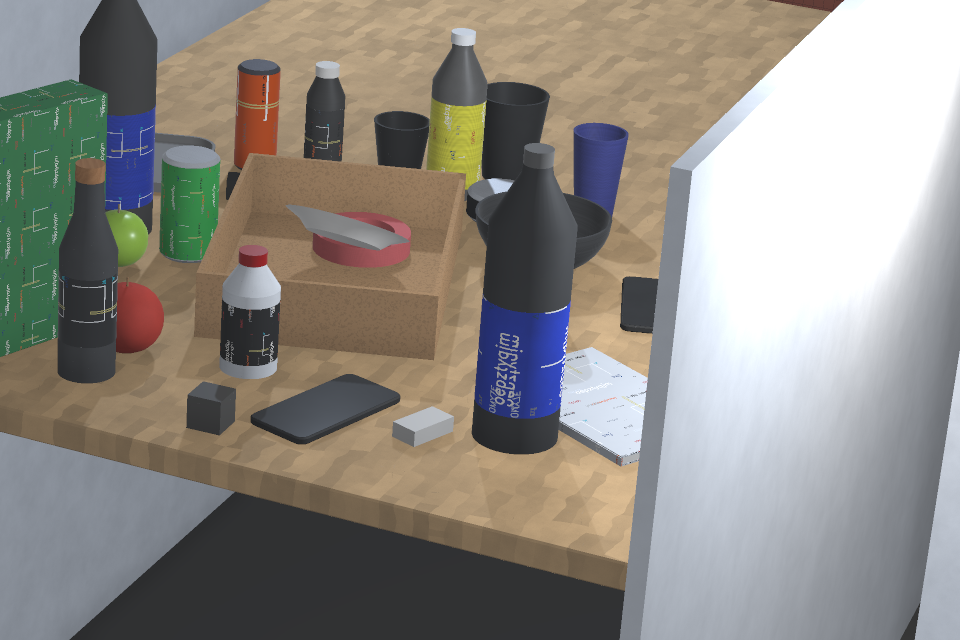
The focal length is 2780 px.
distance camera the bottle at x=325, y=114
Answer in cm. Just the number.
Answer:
346
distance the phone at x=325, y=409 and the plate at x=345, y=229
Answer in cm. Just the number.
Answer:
33
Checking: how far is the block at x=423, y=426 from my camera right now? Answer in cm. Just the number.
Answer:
279
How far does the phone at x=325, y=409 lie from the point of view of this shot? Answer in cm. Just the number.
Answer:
283
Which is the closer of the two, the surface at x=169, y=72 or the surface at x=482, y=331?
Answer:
surface at x=482, y=331
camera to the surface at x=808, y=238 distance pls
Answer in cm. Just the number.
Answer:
293
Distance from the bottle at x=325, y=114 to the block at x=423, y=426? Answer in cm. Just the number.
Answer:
77
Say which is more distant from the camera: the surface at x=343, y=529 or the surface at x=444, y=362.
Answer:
surface at x=343, y=529
